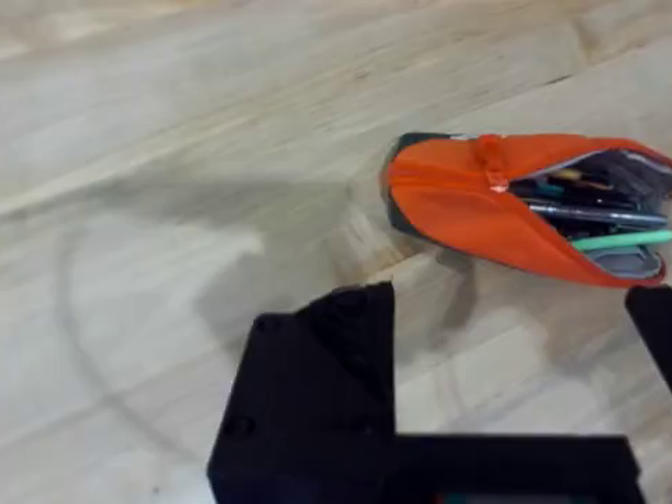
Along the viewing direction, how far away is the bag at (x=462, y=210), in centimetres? roughly 34.7 cm
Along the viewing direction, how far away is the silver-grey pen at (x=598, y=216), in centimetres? roughly 40.0 cm
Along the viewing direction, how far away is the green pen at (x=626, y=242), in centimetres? roughly 40.9 cm
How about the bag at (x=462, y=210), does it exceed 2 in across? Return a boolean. true
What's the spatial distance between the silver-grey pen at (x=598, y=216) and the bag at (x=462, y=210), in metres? roughly 0.125 m
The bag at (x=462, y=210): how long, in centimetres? roughly 23.2 cm
